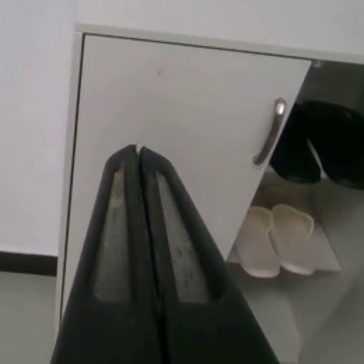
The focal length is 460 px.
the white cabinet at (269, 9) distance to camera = 555 mm
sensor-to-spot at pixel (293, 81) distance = 501 mm
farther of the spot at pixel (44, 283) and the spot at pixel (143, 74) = The spot at pixel (44, 283)
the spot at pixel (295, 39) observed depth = 491 mm
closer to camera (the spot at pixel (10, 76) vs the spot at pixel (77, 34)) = The spot at pixel (77, 34)
